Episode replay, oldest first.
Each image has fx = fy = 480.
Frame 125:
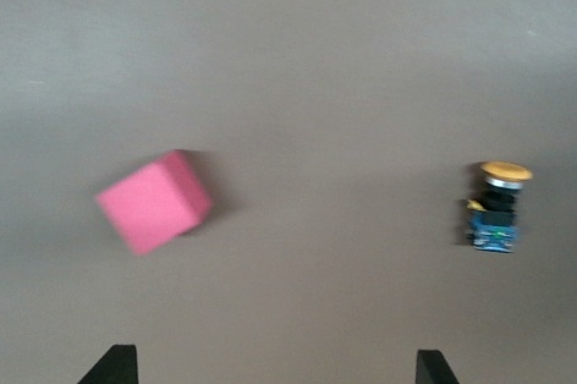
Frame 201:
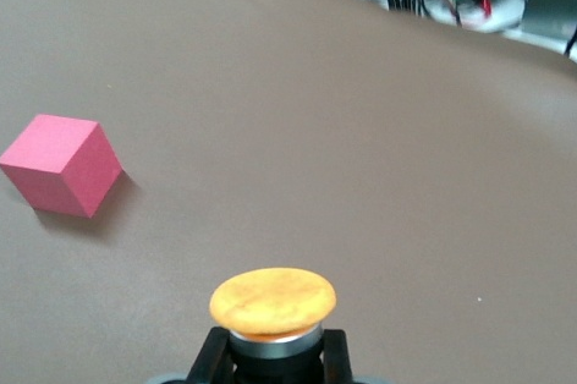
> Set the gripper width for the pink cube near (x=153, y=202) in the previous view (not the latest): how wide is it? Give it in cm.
8.3
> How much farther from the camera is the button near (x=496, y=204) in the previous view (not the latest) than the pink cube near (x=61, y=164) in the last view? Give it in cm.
5.6
